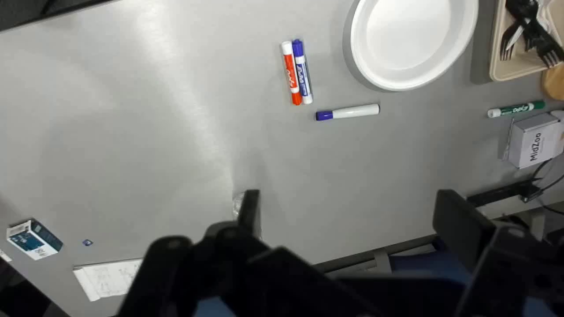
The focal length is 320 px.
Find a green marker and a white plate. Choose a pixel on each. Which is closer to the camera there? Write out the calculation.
Green marker: at (537, 105), depth ≈ 69.9 cm
White plate: at (410, 33), depth ≈ 58.4 cm
Depths: 58.4 < 69.9
Closer to the camera: white plate
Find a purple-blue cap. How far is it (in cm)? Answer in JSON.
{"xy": [322, 115], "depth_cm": 63.8}
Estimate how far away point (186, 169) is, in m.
0.688
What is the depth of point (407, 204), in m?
0.844
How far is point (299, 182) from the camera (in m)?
0.751
